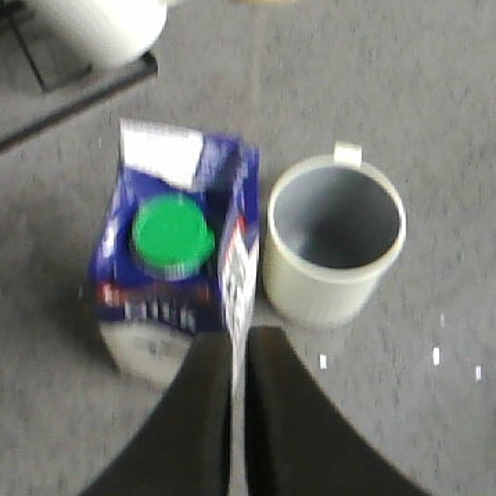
Determine the physical width of the cup at (304,277).
(a) 0.051 m
(b) 0.081 m
(c) 0.032 m
(d) 0.130 m
b

How long would the cup at (304,277) be if I held it up to a ruler?
(a) 0.190 m
(b) 0.044 m
(c) 0.071 m
(d) 0.116 m
d

camera to the cup at (304,277) distance pls
(a) 1.323 m
(b) 0.398 m
(c) 0.594 m
(d) 0.887 m
b

